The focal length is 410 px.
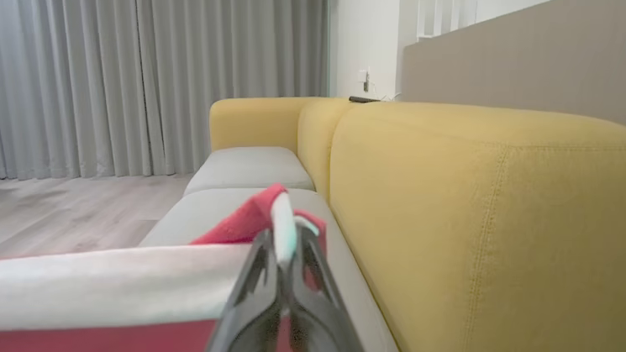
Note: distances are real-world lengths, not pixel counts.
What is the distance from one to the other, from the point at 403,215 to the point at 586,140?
0.979 feet

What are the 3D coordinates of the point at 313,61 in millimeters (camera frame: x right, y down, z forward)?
(1, -955, 3566)

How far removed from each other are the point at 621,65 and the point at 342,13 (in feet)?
7.92

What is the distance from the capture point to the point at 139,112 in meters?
3.44

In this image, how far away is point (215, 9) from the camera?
11.129 feet

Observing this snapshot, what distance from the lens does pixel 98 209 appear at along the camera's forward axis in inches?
97.42

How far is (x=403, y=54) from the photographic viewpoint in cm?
174.0

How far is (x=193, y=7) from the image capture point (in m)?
3.37

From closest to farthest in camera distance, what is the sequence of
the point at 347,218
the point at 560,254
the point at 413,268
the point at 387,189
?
the point at 560,254 → the point at 413,268 → the point at 387,189 → the point at 347,218

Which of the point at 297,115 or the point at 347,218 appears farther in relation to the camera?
the point at 297,115

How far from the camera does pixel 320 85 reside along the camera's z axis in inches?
141.96

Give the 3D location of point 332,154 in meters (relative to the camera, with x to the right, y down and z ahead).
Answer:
(0.071, -0.080, 1.579)

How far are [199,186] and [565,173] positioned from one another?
1.42 m

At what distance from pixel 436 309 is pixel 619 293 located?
0.738 ft

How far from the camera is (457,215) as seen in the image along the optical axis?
56.7 centimetres

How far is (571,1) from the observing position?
31.92 inches

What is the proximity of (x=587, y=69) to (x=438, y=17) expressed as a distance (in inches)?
39.59

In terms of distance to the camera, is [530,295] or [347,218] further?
[347,218]

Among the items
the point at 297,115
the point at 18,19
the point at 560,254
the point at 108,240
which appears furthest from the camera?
the point at 18,19

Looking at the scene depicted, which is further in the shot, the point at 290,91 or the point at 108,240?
the point at 290,91

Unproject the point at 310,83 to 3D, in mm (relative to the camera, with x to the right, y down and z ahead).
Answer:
(-27, -780, 3591)

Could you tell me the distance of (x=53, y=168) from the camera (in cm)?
341.0

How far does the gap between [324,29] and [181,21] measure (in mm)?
1173
